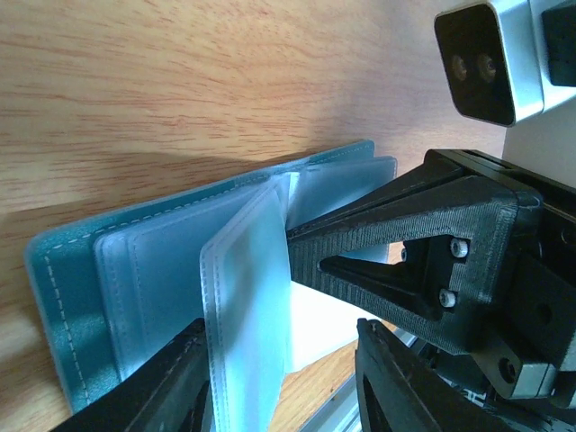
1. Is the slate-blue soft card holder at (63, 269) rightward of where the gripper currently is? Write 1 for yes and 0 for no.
0
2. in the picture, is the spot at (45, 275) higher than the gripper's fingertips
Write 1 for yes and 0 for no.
1
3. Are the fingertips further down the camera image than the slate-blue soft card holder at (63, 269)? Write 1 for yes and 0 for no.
1
